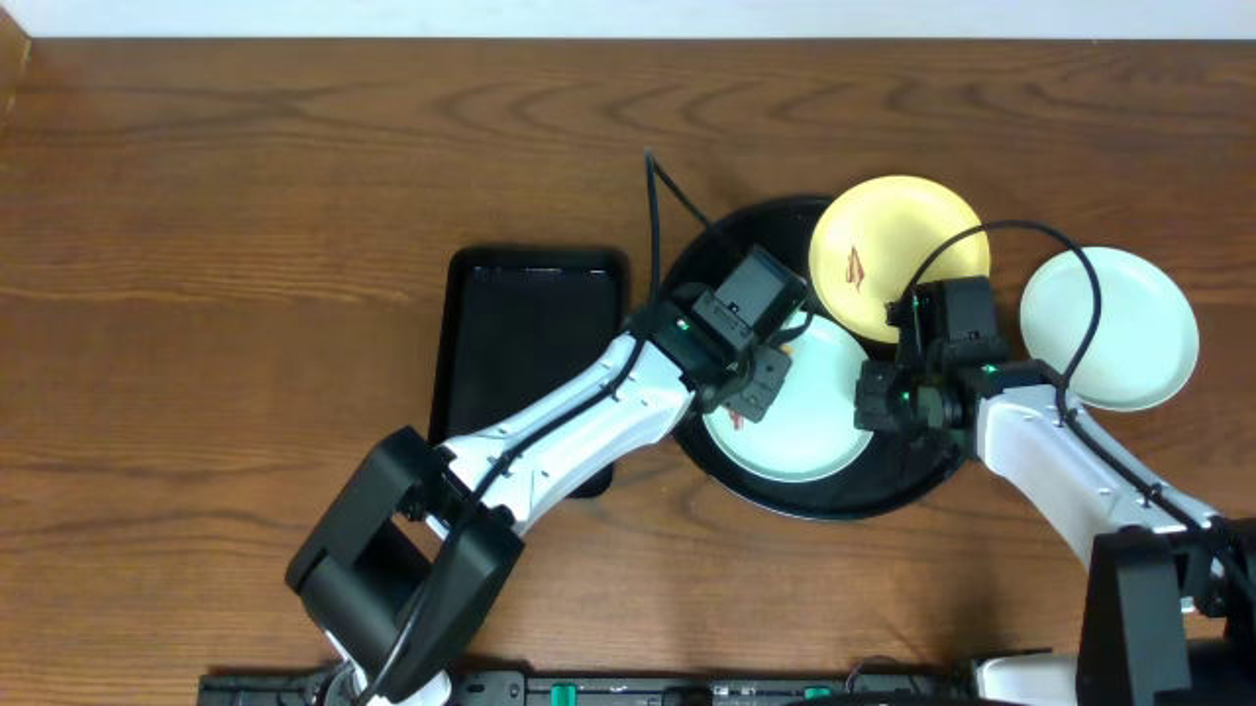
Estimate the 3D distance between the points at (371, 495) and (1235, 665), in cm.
44.2
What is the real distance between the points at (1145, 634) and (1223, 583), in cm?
7.6
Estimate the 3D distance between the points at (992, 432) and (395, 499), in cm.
40.2
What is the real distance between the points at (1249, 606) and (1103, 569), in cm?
8.7
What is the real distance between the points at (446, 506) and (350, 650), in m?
0.090
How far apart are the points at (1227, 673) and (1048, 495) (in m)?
0.137
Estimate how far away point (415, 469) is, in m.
0.455
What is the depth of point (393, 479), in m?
0.453
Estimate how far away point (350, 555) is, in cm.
46.5
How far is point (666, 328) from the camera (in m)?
0.608
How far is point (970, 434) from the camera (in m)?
0.644
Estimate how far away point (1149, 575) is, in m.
0.437
